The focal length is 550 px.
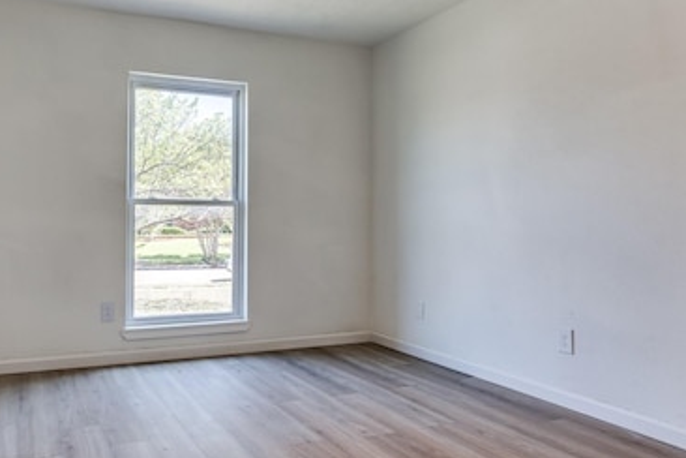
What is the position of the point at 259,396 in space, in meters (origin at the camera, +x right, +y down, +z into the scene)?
(-0.49, 0.96, 3.16)

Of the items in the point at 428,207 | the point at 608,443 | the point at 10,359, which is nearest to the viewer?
the point at 608,443

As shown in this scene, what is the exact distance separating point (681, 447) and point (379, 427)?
130 cm

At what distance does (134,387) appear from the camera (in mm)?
3225

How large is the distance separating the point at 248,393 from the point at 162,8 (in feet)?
8.62

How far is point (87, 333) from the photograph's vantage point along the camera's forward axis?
143 inches

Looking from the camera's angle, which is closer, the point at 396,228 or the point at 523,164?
the point at 523,164

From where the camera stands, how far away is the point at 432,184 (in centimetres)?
416

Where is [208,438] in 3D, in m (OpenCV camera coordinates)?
(-0.63, 0.97, 2.54)

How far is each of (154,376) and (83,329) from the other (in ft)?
2.10

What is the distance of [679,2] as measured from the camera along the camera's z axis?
2.71m

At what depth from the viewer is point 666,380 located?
2.77 meters

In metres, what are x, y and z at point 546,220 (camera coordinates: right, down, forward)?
(1.12, -0.05, 3.32)

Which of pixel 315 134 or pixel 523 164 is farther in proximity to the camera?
pixel 315 134

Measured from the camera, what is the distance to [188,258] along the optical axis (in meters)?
4.06

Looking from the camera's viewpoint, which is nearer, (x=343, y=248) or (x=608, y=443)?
(x=608, y=443)

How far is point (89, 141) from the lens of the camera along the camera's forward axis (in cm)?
363

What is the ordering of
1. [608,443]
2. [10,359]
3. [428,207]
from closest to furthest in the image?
1. [608,443]
2. [10,359]
3. [428,207]

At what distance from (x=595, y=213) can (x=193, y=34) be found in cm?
292

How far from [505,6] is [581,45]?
2.11ft

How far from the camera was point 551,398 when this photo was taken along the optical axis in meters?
3.26

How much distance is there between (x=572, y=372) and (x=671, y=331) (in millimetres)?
582

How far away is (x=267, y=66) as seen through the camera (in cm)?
432
